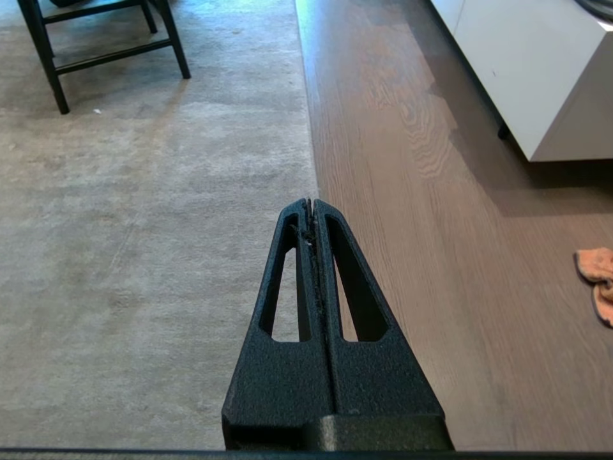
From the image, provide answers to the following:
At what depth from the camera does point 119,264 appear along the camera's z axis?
0.885m

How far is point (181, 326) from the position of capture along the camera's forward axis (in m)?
0.802

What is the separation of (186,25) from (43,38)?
65.3 centimetres

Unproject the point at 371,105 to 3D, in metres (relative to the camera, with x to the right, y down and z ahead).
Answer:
(0.194, -0.379, 1.285)

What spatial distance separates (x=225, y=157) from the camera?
111.5 centimetres

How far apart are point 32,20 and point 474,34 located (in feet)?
3.994

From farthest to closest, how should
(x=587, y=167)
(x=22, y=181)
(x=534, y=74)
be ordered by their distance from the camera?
(x=587, y=167), (x=22, y=181), (x=534, y=74)

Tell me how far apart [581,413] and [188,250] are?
2.659ft

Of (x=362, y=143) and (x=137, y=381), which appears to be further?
(x=362, y=143)

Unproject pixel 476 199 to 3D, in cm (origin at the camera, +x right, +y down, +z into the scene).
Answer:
(41.6, -7.3, 104.8)

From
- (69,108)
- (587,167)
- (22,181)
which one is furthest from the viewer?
(69,108)

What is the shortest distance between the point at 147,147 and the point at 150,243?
1.136 ft

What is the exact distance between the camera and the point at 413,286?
2.902ft

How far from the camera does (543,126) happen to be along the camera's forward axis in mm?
926

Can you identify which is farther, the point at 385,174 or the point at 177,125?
the point at 177,125

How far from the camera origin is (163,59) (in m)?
1.436

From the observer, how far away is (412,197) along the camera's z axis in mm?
1045

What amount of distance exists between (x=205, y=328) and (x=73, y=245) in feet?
1.288

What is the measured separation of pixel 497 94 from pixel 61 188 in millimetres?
1165

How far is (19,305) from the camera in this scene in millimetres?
811

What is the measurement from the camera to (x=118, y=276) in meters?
0.864

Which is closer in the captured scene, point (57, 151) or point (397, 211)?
point (397, 211)

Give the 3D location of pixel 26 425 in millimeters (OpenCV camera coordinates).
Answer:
(-497, 346, 677)
